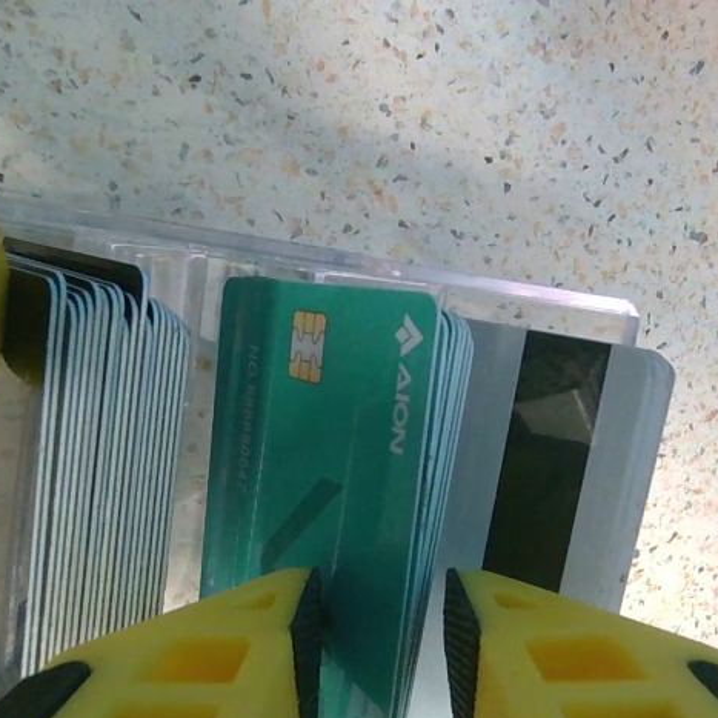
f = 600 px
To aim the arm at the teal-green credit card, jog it 0.7 centimetres left and 3.0 centimetres up.
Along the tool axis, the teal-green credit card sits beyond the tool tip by 0.5 centimetres.
